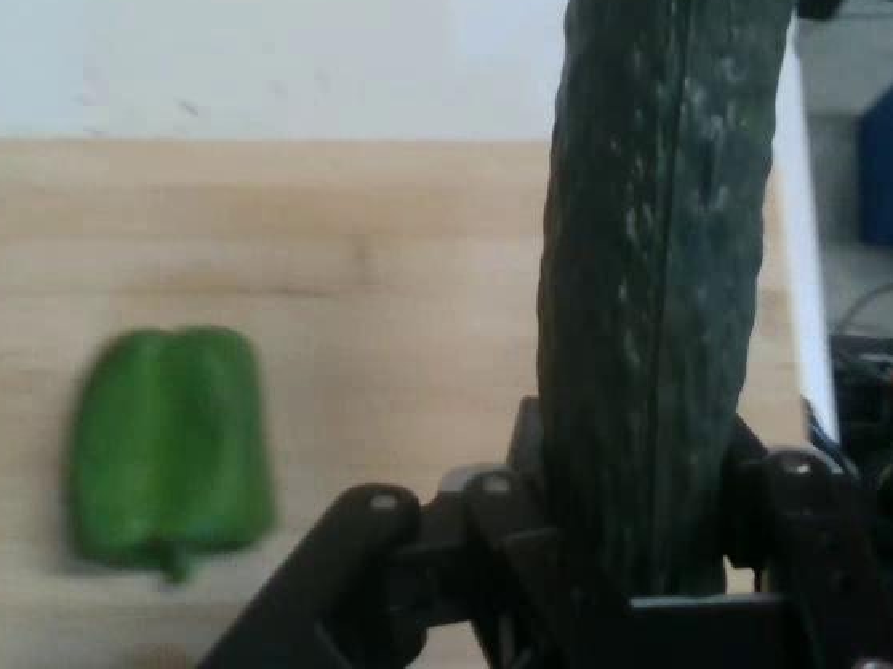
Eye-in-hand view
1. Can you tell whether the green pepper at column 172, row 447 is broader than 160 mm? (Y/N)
N
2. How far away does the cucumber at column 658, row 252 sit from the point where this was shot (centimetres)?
13.7 cm from the camera.
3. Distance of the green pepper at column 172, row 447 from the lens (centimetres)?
The depth is 31.8 cm.
